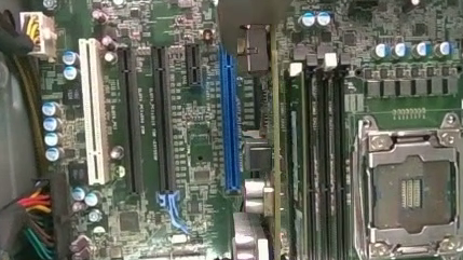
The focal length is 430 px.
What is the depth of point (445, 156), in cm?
27.1
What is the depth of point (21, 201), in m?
0.221
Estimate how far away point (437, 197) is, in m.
0.276
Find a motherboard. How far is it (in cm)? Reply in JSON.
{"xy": [411, 211], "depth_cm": 27.5}
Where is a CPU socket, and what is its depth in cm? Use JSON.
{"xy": [409, 172], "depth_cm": 27.3}
